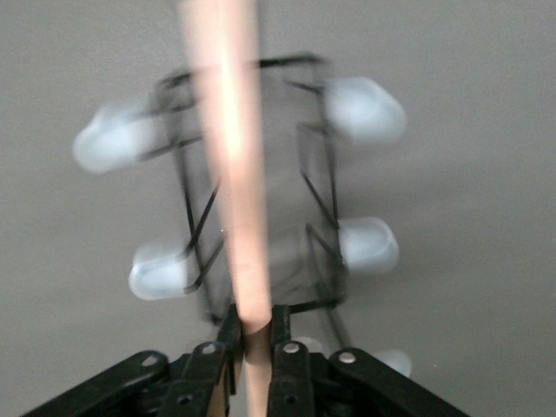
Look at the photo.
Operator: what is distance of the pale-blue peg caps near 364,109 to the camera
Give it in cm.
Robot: 29.1 centimeters
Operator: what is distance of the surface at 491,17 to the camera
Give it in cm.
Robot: 27.9 centimeters
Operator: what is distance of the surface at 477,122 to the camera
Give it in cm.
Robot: 29.6 centimeters
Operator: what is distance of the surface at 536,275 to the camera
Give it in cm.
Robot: 32.9 centimeters
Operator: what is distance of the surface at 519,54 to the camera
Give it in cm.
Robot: 28.5 centimeters
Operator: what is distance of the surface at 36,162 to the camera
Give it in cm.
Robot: 29.3 centimeters
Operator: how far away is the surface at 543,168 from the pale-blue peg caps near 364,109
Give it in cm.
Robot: 17.6 centimeters
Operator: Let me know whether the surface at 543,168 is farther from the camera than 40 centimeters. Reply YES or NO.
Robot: NO
